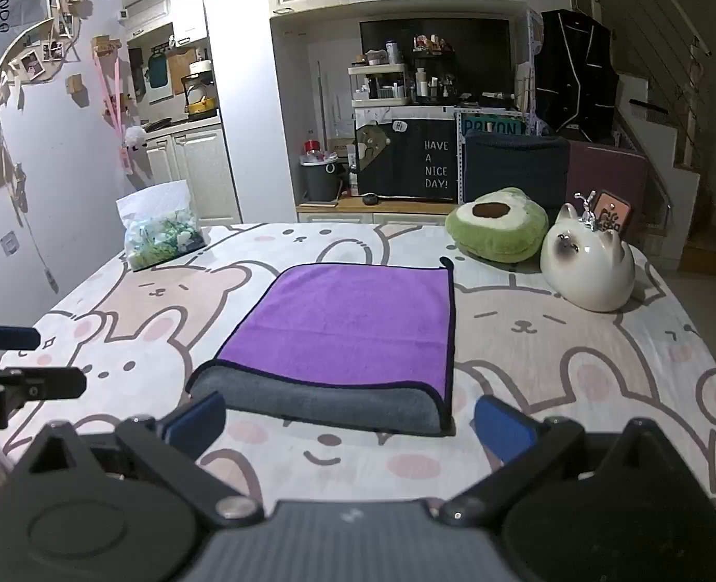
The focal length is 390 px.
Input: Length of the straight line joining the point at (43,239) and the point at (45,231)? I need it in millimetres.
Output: 27 mm
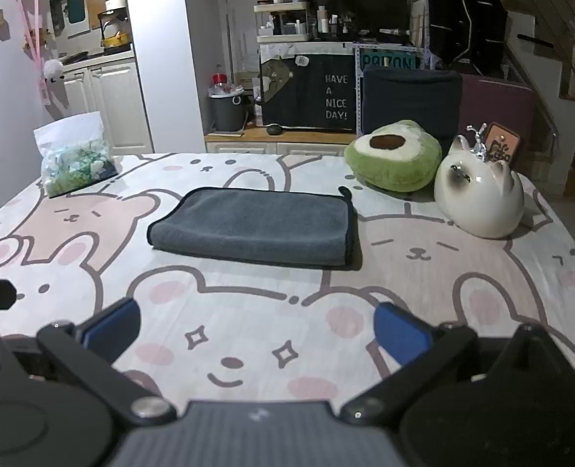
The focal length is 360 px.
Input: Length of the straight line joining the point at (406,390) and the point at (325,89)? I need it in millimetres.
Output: 2296 mm
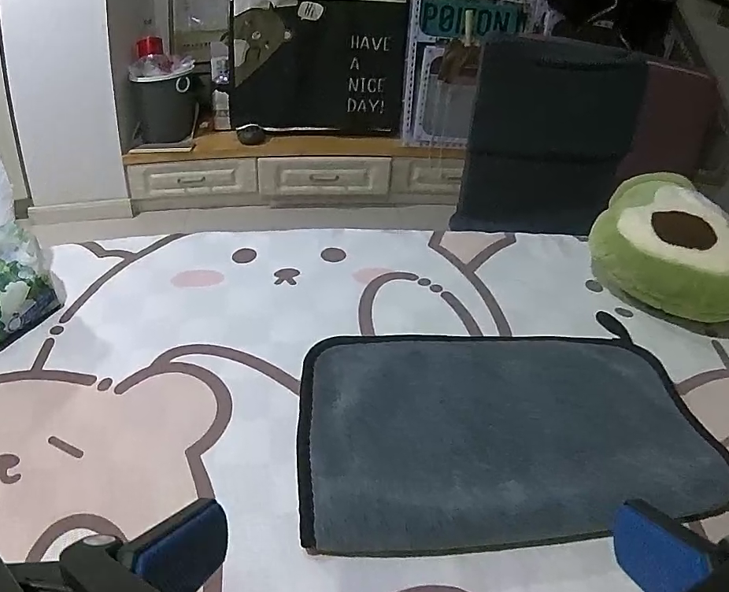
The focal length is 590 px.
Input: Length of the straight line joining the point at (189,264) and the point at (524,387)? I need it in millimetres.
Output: 340 mm
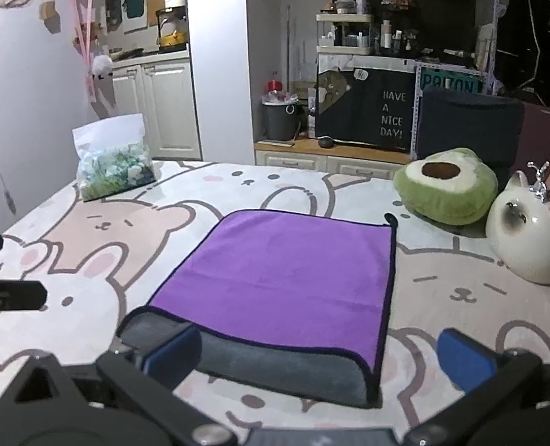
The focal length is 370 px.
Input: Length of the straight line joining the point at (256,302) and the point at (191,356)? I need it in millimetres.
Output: 331 mm
